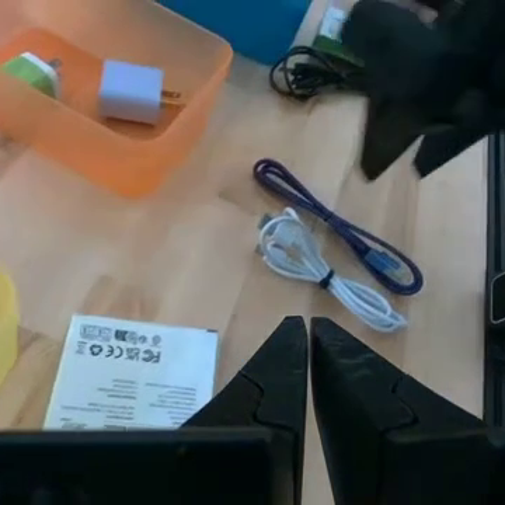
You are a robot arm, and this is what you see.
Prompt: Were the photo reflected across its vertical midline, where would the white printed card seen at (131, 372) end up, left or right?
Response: Right

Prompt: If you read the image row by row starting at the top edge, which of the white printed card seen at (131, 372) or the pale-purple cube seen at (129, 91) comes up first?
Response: The pale-purple cube

